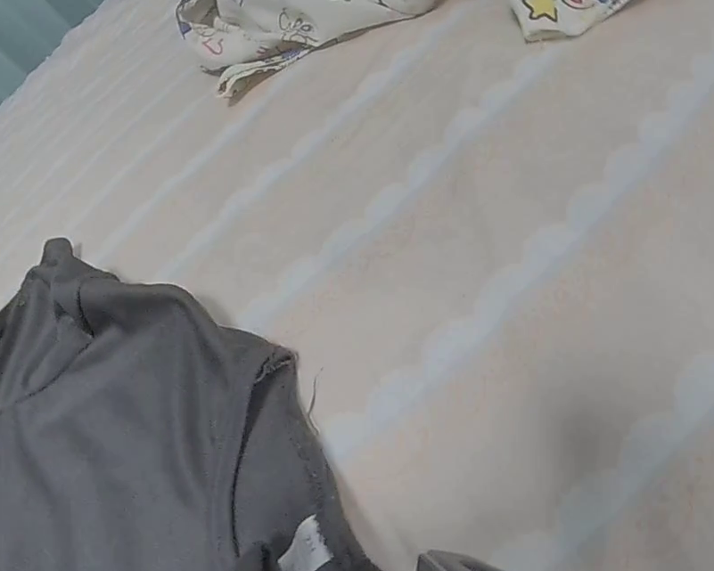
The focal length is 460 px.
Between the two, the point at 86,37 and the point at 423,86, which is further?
the point at 86,37

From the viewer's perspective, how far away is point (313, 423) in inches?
7.29

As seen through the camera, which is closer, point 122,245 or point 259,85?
point 122,245

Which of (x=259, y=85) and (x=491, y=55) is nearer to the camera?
(x=491, y=55)

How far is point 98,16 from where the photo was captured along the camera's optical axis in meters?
0.856

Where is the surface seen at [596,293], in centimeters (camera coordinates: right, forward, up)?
(9.2, 17.8, -0.2)

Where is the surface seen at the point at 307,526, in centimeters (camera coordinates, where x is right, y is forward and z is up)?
(-1.3, 15.0, -8.4)

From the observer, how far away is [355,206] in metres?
0.242

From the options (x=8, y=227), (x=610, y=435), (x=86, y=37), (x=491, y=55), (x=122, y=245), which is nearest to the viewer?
(x=610, y=435)

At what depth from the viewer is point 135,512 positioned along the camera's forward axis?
17.8 centimetres

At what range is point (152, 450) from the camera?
19.3 centimetres

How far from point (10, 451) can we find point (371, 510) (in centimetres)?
23.3

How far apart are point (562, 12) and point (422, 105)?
9.9 cm

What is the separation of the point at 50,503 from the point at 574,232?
28.7 cm

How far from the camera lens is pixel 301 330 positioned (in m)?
0.212

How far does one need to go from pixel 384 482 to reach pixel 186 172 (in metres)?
0.256

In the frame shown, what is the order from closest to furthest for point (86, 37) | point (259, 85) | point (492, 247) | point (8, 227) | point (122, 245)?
point (492, 247) < point (122, 245) < point (259, 85) < point (8, 227) < point (86, 37)

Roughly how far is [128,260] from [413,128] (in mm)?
199

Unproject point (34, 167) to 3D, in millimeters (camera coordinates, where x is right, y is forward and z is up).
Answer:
(-397, 487, 165)

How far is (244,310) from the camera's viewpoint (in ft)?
0.754

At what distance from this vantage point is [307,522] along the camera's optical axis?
15.1cm

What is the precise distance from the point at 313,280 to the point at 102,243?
193mm

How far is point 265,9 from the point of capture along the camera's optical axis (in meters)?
0.331
